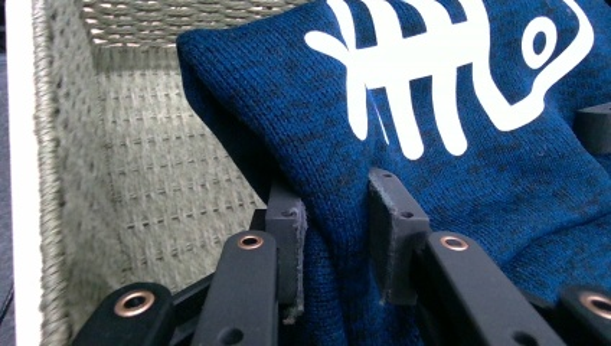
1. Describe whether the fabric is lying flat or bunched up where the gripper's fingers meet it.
The fabric is bunched up between the fingers.
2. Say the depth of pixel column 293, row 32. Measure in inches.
roughly 3.4 in
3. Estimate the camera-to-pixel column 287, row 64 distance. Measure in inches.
roughly 3.2 in
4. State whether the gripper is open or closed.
Closed on the fabric
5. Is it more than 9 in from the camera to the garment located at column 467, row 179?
no
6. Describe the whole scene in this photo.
A dark gripper is at the bottom of the view, with dark blue fabric between its two fingers. The fabric has a white fish-skeleton design printed on it. A pale woven basket or bin is visible on the left and behind the fabric.
